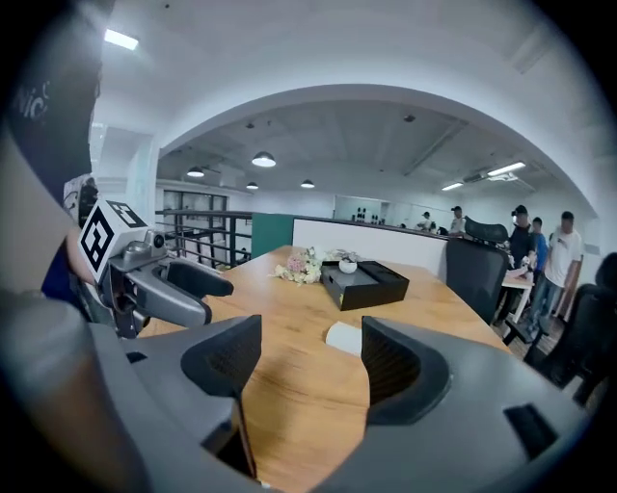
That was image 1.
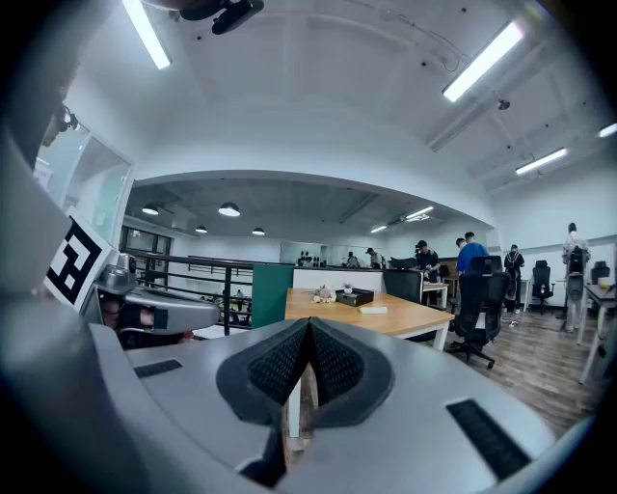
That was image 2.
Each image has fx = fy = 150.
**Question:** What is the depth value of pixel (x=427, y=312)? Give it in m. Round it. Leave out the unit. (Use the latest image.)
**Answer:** 0.7

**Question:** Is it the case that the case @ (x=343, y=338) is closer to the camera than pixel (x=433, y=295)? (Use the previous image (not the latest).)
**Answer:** yep

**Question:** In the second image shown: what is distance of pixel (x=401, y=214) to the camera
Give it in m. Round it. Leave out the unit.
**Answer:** 5.0

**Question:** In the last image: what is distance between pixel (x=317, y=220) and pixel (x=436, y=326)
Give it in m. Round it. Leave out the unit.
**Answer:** 5.5

